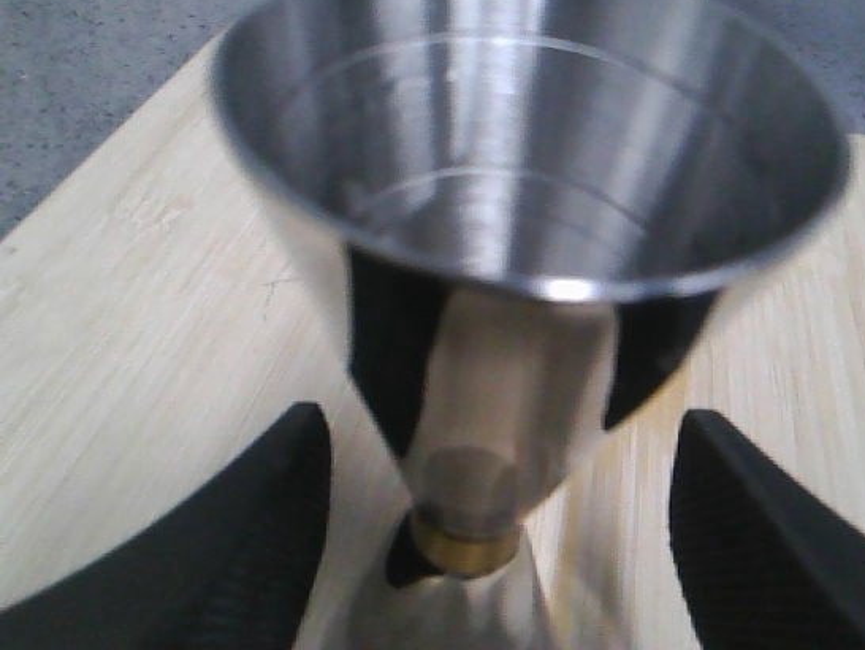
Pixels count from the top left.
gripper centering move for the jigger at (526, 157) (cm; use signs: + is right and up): (0.2, 5.1)
